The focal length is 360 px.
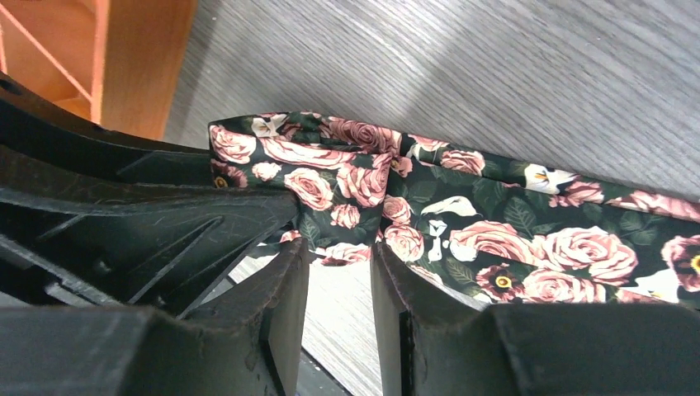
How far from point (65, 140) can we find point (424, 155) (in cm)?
14.4

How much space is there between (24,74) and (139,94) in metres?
0.10

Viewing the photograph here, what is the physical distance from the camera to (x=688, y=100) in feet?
0.36

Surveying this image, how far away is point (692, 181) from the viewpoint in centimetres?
11.9

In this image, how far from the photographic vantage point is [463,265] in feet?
0.56

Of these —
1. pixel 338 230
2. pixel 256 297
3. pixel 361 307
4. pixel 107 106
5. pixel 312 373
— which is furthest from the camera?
pixel 312 373

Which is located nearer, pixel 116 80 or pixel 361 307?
pixel 116 80

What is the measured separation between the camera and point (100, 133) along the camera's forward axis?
0.486 feet

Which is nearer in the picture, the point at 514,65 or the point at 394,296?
the point at 394,296

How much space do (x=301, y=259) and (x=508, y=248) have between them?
9.1cm

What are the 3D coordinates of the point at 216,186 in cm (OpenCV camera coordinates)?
(-5.9, -0.8, 16.4)

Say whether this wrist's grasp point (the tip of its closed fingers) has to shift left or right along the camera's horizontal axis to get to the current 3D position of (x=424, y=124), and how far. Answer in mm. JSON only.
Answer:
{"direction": "right", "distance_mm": 38}

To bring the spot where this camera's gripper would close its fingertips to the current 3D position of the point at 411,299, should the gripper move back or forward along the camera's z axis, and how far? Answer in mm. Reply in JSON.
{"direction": "back", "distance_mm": 69}

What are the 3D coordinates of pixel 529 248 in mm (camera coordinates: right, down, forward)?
(77, 19, 148)

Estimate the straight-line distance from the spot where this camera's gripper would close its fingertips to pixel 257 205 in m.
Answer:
0.04

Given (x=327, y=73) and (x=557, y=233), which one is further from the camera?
(x=327, y=73)

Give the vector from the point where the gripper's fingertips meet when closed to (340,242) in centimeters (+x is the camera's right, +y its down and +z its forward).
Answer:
(0.1, 0.1, 2.0)

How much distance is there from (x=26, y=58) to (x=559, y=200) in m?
0.32

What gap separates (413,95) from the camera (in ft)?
0.50

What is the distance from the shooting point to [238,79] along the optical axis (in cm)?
19.7

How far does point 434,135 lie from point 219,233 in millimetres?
103

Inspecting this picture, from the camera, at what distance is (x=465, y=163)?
0.15 m

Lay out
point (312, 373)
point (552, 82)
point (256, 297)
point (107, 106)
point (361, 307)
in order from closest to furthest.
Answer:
point (256, 297), point (552, 82), point (107, 106), point (361, 307), point (312, 373)

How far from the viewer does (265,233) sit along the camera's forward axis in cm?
16.6

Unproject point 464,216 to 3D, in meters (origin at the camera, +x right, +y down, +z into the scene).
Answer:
(0.052, 0.006, 0.157)

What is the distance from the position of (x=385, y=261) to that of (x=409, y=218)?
6.5cm

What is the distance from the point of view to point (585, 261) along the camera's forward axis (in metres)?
0.14
